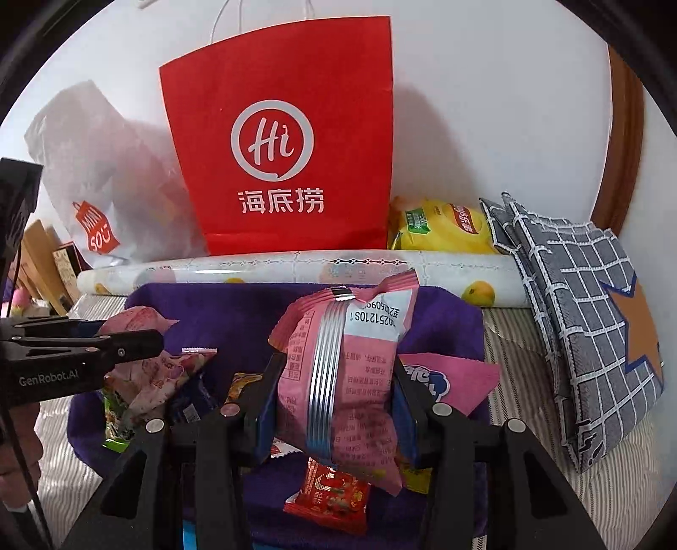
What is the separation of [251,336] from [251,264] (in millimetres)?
70

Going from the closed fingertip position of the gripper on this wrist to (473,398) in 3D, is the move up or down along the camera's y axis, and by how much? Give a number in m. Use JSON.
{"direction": "down", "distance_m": 0.024}

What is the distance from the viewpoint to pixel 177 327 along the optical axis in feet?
0.794

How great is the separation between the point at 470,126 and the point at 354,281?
0.268 metres

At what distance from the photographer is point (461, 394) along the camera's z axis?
0.125m

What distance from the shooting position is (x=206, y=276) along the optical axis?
0.249 m

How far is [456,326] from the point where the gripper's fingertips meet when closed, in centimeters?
12.9

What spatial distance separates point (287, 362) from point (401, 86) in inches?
13.07

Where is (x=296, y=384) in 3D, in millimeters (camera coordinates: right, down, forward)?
(-14, 33, 90)

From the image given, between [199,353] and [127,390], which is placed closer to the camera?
[127,390]

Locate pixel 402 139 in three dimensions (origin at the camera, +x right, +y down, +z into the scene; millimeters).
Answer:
(91, -203, 291)

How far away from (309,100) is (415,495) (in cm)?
31.0

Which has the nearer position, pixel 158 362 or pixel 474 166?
pixel 158 362

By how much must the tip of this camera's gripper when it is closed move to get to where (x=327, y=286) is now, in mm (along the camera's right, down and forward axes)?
(-7, -43, 106)

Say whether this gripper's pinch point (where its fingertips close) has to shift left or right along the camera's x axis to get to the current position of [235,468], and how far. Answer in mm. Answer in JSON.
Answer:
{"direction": "left", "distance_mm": 28}

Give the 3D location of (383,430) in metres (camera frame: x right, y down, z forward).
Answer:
(0.020, 0.055, 0.094)

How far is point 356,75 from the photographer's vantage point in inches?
6.06

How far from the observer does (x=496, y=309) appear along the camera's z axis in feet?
0.817

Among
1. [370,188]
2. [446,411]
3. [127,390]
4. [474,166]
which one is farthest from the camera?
[474,166]

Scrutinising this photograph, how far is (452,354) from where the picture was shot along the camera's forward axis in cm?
19.6

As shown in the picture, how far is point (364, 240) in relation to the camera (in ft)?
0.892

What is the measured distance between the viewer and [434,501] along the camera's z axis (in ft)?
0.139

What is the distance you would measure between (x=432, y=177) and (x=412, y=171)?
0.097 feet

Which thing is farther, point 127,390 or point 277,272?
point 277,272

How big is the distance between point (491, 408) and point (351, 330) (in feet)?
0.552

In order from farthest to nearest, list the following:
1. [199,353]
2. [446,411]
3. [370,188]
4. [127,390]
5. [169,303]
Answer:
1. [169,303]
2. [370,188]
3. [199,353]
4. [127,390]
5. [446,411]

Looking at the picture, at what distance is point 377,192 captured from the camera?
232mm
